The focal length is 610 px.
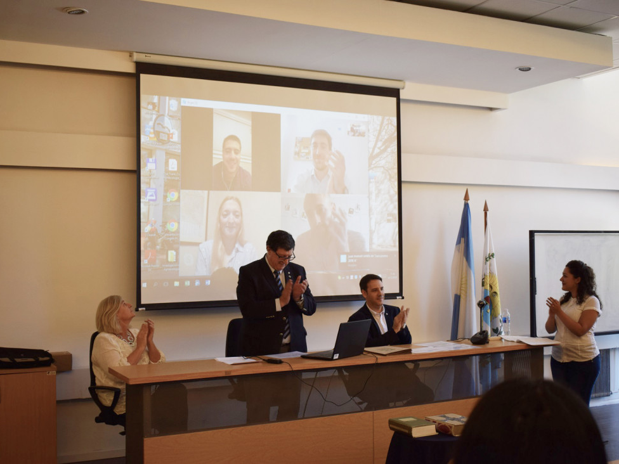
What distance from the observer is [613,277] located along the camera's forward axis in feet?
22.3

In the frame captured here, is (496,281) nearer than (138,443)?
No

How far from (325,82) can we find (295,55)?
2.12ft

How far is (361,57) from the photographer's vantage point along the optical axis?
17.3ft

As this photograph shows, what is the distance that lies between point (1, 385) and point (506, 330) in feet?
15.4

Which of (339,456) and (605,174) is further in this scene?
(605,174)

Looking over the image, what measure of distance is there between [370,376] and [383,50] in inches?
108

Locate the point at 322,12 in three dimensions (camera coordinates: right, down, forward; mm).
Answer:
(95, -1615, 4475)

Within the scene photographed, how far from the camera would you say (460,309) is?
6117 mm

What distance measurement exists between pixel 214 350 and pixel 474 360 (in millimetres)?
2226

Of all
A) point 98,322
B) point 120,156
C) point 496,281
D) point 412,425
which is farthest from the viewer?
point 496,281

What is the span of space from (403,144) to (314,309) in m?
2.53

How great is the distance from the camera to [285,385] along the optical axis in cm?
355

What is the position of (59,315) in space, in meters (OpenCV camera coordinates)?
(-1.98, 0.66, 4.79)

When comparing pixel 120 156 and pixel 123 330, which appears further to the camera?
pixel 120 156

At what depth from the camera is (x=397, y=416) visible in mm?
3832

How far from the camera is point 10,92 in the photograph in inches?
186

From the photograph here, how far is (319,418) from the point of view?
3584 millimetres

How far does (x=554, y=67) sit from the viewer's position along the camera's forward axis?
18.8 ft

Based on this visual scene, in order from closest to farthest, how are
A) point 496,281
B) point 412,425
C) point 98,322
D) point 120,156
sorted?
point 412,425 < point 98,322 < point 120,156 < point 496,281

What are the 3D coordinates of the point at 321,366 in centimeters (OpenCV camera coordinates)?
(7, 79, 356)

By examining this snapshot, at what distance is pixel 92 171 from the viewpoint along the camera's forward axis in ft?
16.3

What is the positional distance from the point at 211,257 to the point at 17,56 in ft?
7.12
